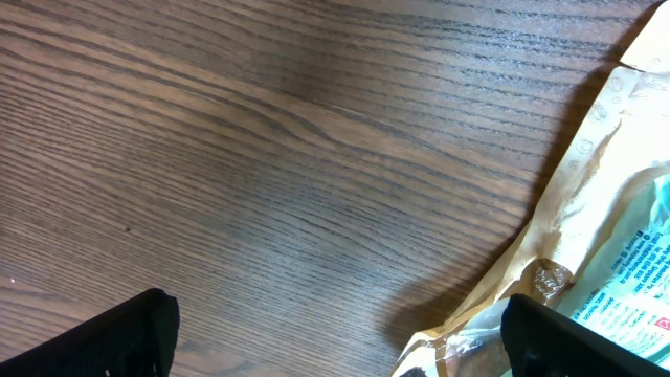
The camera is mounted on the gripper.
The lateral shift required before the jaws line up with the beige packet at [618, 155] is 4.2 in right.
In the gripper's forward direction, the gap from the tips to the beige packet at [618, 155] measures 1.9 in.
